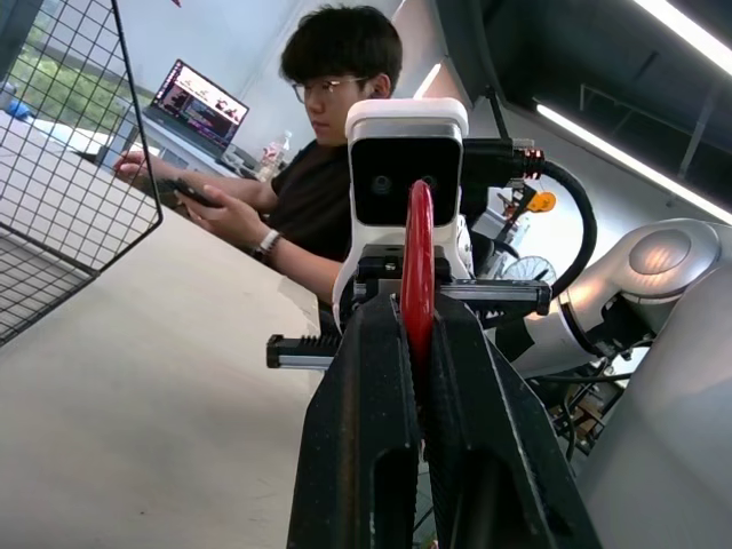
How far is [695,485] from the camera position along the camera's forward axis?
233 mm

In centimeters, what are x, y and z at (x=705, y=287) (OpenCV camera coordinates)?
(19.9, 0.7, 26.2)

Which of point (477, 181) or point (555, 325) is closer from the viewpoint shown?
point (477, 181)

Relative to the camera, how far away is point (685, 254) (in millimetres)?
284

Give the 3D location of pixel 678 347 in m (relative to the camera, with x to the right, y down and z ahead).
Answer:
(0.182, 0.041, 0.261)

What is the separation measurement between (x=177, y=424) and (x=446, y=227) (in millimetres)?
206

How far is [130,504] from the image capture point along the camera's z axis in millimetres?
209

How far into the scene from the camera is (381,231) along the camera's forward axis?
189mm

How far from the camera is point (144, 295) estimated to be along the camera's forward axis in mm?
376

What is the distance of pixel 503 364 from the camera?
0.072 m

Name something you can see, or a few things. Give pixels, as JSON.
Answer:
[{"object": "dark shirt", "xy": [326, 172]}]

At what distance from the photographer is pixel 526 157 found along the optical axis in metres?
0.167

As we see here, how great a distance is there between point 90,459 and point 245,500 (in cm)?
8.3

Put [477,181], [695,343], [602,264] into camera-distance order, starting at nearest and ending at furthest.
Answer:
[477,181] → [695,343] → [602,264]

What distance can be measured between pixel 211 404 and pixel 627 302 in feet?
0.959

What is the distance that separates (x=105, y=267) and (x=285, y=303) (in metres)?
0.270

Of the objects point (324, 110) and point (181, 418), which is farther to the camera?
point (324, 110)

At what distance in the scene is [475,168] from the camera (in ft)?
0.542
